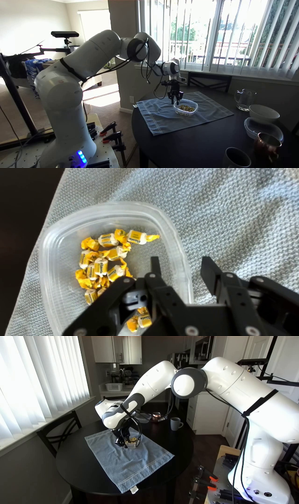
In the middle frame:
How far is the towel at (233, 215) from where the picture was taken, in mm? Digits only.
187

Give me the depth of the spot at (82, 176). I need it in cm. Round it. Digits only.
24

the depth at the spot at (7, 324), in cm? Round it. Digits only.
30

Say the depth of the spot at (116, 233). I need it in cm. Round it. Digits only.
21

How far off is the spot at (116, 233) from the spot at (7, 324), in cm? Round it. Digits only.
28

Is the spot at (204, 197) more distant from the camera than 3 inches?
yes

